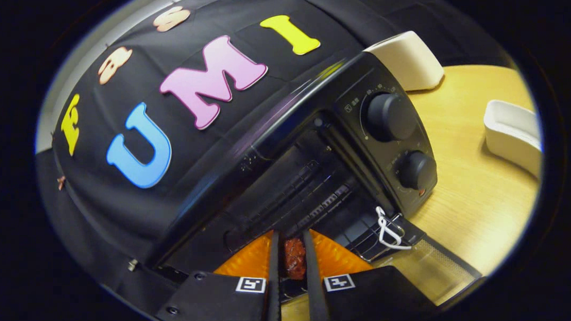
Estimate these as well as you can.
[INFO] true distance the point at (410, 78) to the point at (175, 78) (cm): 77.8
[INFO] distance between the black toaster oven at (314, 122) and the point at (189, 180) (cm): 63.3
[INFO] depth to the black toaster oven at (314, 122) (cm): 9.1
[INFO] less depth (the point at (252, 75) vs the point at (361, 133)): point at (361, 133)
[INFO] the point at (189, 180) depth value (cm): 58.6
